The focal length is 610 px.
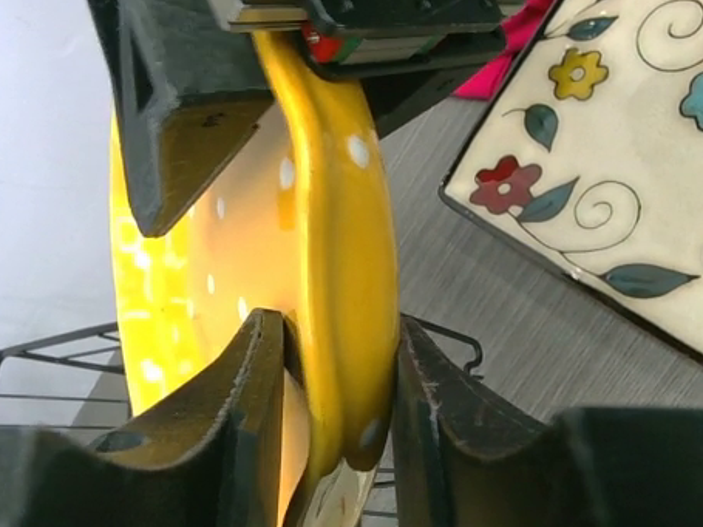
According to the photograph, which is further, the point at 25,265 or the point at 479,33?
the point at 25,265

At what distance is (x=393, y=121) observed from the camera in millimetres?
155

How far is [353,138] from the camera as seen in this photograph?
107 millimetres

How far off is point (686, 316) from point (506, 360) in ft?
0.402

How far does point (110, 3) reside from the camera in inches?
5.24

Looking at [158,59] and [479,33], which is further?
[479,33]

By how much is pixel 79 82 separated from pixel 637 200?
1.488 feet

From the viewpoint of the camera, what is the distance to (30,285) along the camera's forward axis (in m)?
0.587

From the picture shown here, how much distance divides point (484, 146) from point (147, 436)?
34.2 cm

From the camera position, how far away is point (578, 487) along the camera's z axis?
0.033m

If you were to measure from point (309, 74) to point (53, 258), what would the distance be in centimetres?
55.7

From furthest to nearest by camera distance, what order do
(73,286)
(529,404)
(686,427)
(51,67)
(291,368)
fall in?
(73,286) → (51,67) → (529,404) → (291,368) → (686,427)

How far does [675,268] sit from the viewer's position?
30.3cm

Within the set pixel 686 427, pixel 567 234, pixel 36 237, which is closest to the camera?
pixel 686 427

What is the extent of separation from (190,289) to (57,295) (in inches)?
17.79

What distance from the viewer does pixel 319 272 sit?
10.1 centimetres

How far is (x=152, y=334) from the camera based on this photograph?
0.239 meters

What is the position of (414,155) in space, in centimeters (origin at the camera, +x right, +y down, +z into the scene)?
(5.1, -8.7, 48.4)

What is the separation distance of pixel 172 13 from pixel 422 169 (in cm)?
38.5

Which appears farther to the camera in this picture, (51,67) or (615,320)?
(51,67)

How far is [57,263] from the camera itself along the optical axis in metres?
0.593

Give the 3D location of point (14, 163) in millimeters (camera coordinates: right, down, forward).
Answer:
(-293, -87, 523)

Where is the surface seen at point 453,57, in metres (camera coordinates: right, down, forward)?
(0.022, -0.045, 0.130)
